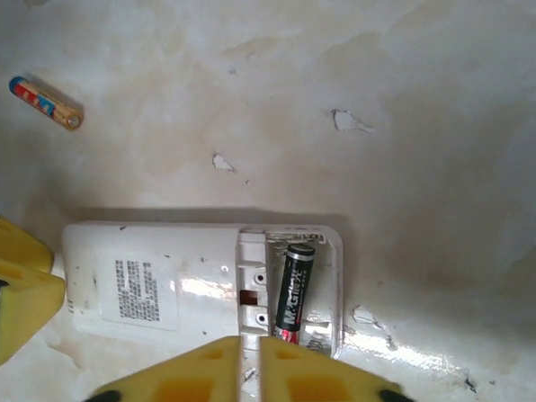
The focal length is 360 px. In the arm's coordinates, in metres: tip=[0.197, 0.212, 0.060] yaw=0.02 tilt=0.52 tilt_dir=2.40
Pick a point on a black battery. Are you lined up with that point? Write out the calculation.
Black battery: pixel (299, 263)
Spot straight below the gripper: (290, 307)
Offset right in the picture ≈ 0.002 m
Offset up in the picture ≈ 0.017 m
Picture right, in the arm's axes = (cos(yaw), sin(yaw)) = (cos(0.02), sin(0.02)) = (1.000, 0.020)
Picture up, in the arm's axes = (-sin(yaw), cos(yaw)) = (-0.020, 1.000)
Move = offset right · picture right + offset up · picture up = 0.002 · (1.000, 0.020) + 0.017 · (-0.020, 1.000) = (0.002, 0.017) m
Target = tip + move = (0.197, 0.212) + (0.002, 0.017) = (0.199, 0.229) m
Length of the move = √(0.002² + 0.017²) = 0.017 m
Lined up (within 0.02 m)? 0.017 < 0.02, so yes
